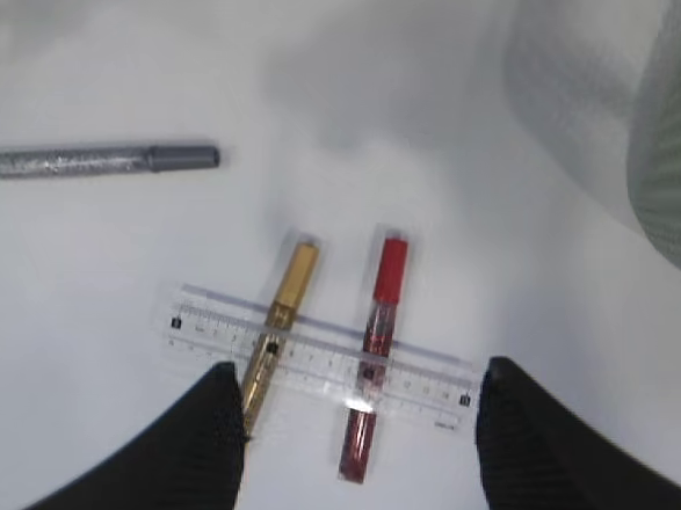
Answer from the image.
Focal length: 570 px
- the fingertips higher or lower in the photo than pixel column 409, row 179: lower
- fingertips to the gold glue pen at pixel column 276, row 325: 7 in
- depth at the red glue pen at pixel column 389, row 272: 11 in
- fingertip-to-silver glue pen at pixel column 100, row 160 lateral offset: left: 5 in
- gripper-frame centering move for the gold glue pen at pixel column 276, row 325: left: 2 in, down: 3 in
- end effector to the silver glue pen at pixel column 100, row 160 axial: 7 in
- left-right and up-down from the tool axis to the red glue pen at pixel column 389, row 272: right: 1 in, down: 2 in
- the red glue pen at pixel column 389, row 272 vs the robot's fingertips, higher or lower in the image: higher
